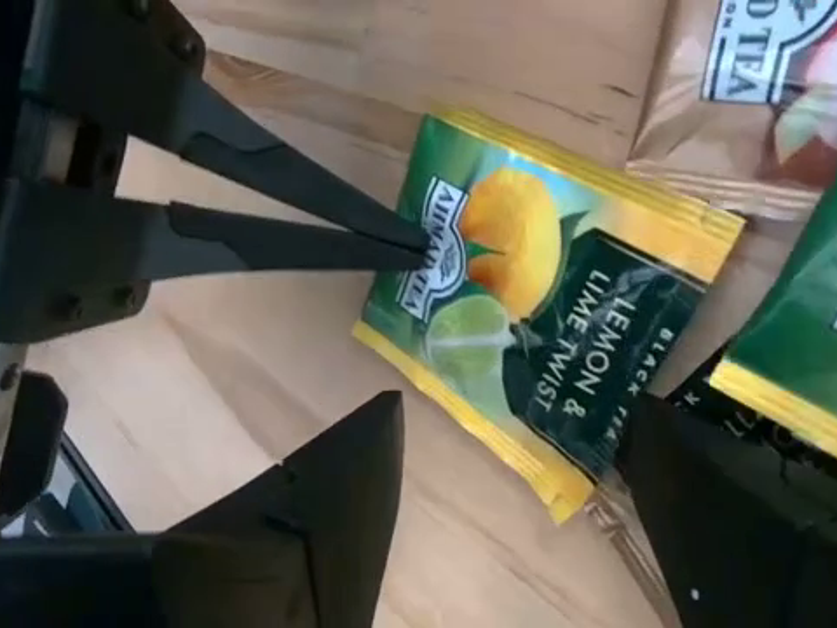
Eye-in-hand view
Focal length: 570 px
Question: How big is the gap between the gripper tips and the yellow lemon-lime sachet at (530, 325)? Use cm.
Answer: 1.8 centimetres

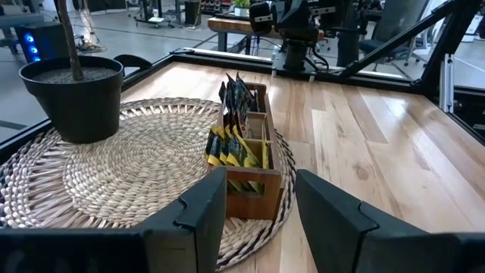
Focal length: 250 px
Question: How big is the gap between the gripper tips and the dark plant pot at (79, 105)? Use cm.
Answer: 30.8 centimetres

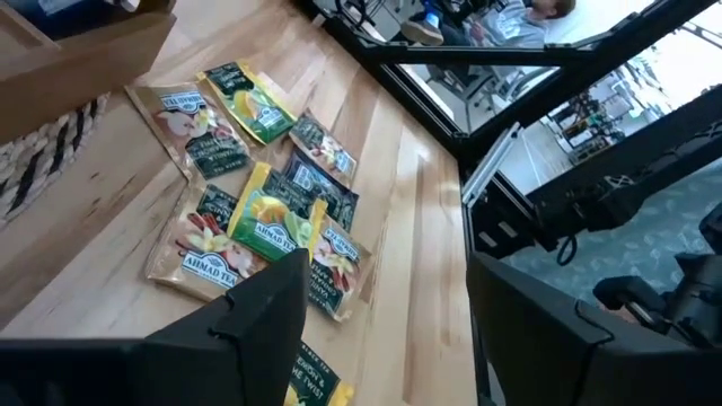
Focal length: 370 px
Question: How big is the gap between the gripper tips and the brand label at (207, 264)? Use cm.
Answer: 14.0 centimetres

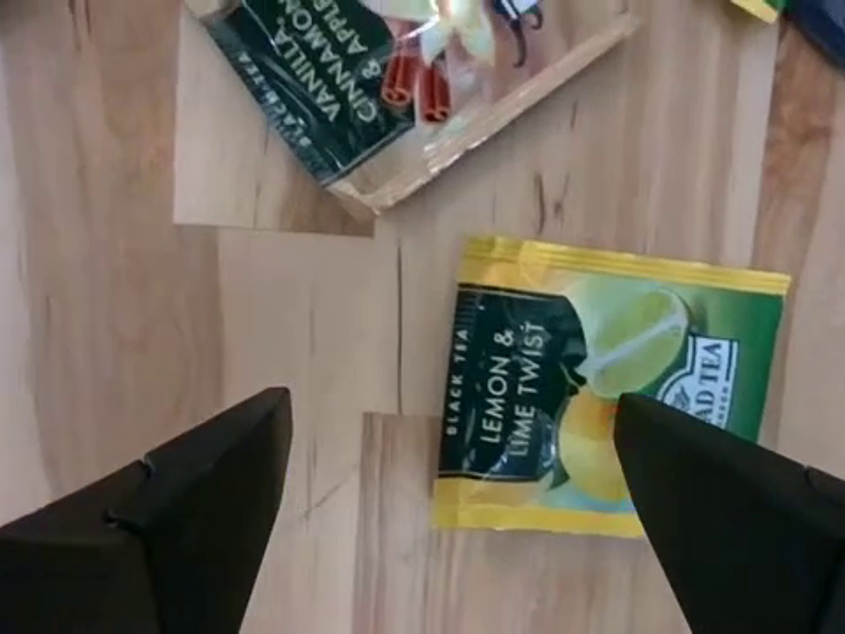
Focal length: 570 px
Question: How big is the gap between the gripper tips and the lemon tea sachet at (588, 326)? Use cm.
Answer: 4.0 centimetres

